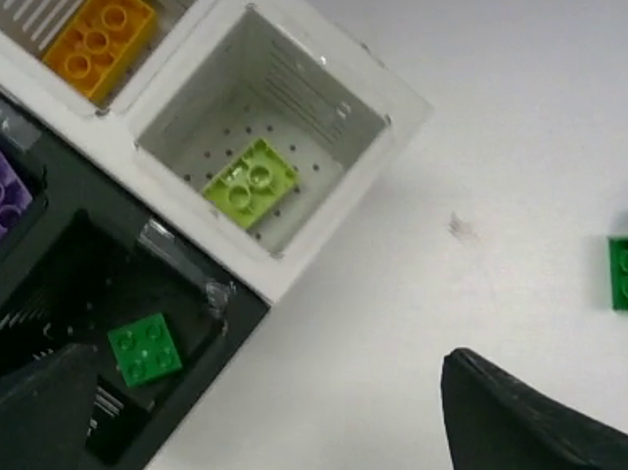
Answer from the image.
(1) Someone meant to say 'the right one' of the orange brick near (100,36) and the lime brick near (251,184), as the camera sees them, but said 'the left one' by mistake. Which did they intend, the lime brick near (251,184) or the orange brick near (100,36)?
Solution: the lime brick
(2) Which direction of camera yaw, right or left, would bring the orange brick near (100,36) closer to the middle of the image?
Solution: left
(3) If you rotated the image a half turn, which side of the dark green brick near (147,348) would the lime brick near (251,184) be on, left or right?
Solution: left
